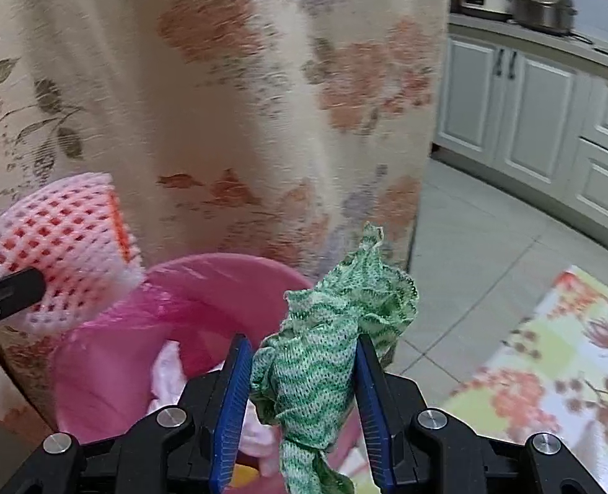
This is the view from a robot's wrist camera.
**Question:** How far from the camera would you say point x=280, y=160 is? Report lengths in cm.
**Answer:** 35.2 cm

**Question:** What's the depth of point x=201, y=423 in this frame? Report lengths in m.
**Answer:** 0.075 m

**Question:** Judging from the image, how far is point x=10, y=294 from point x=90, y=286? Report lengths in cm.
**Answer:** 4.6 cm

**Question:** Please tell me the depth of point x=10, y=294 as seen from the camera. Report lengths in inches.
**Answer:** 5.6 in

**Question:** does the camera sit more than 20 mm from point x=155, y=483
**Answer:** yes

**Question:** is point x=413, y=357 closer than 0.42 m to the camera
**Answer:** no

